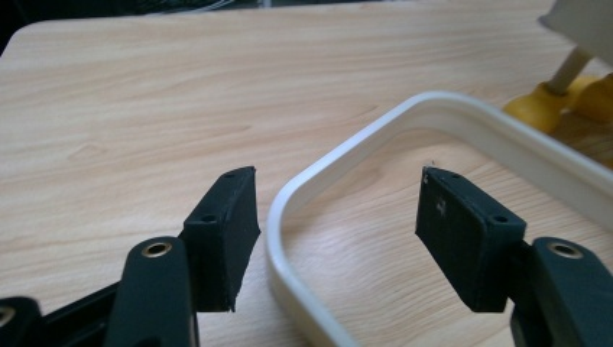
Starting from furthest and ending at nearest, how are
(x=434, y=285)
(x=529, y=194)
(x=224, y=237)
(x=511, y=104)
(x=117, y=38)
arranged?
(x=117, y=38) > (x=511, y=104) > (x=529, y=194) > (x=434, y=285) > (x=224, y=237)

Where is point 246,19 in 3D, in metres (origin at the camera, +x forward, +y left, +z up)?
(0.315, 0.061, 0.156)

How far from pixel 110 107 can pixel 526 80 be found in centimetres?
34.5

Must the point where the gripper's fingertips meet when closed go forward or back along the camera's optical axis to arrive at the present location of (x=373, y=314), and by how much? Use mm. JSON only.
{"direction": "forward", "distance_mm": 35}

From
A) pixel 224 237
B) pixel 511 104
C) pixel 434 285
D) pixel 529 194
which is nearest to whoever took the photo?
pixel 224 237

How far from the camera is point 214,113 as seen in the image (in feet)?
0.74

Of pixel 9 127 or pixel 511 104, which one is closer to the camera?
pixel 9 127

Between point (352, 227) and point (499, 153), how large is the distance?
0.13 m

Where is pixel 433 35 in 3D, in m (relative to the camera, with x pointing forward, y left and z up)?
(0.321, -0.129, 0.143)

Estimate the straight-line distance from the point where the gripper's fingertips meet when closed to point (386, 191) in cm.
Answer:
9.0

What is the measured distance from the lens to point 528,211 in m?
0.19

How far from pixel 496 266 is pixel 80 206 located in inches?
7.80

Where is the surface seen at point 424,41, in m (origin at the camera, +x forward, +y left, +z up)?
(0.311, -0.117, 0.133)

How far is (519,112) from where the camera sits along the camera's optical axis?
22.8 cm

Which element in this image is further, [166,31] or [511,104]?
[166,31]

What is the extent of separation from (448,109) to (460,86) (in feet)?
0.16

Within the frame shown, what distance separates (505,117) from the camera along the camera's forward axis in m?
0.22

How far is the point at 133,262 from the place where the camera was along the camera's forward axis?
0.200 feet

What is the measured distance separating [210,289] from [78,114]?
8.23 inches

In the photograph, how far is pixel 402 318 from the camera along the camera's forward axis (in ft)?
0.49

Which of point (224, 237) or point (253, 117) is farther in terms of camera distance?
point (253, 117)

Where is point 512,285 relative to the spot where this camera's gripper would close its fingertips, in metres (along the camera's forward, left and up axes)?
(-0.044, -0.036, -0.017)

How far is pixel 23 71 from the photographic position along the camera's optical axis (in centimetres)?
24.0

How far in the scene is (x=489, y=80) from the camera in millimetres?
277

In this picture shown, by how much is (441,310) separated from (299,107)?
6.32 inches

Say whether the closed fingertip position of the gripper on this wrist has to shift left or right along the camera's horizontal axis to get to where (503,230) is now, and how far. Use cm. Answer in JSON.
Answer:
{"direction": "right", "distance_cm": 3.4}

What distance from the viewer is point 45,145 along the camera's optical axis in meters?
0.20
